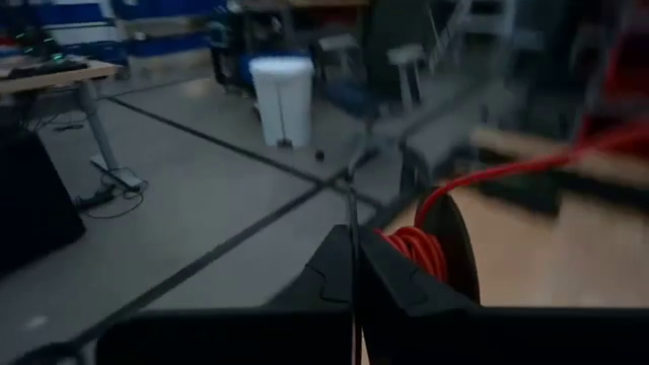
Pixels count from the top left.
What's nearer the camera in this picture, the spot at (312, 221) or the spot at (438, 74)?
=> the spot at (312, 221)
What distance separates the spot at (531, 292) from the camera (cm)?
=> 34 cm
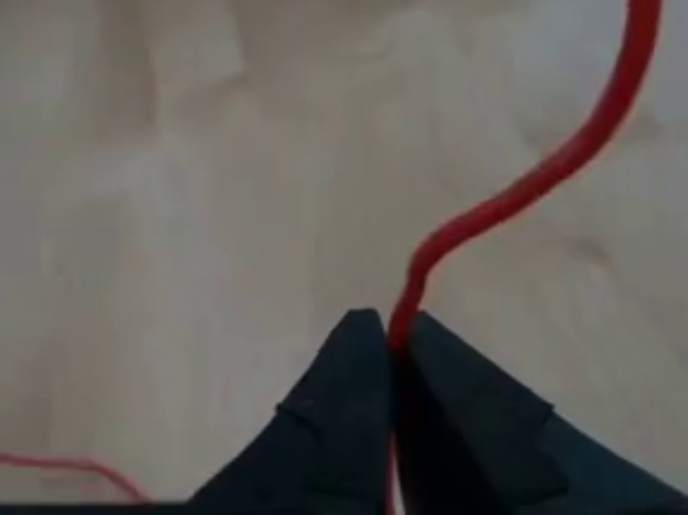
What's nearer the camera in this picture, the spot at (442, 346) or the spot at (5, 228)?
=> the spot at (442, 346)
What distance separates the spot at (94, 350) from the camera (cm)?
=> 25 cm
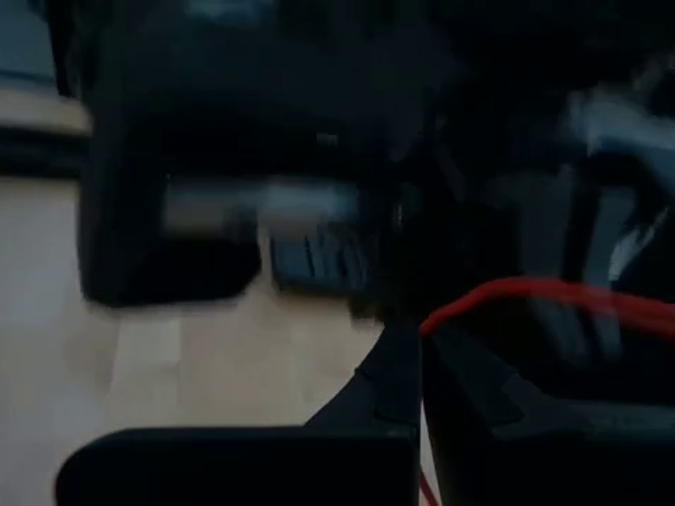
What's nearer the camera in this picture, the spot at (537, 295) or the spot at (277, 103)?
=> the spot at (277, 103)
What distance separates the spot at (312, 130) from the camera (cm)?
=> 7 cm
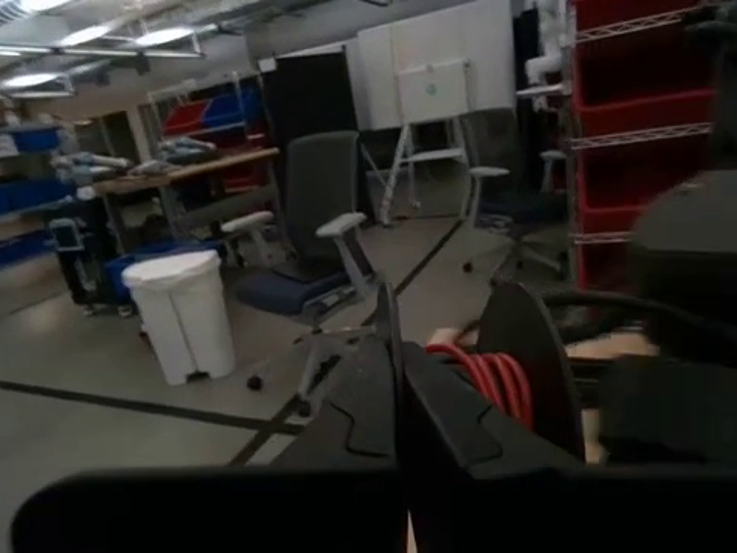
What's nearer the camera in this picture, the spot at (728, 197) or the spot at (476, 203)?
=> the spot at (728, 197)
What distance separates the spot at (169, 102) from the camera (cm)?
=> 541 cm
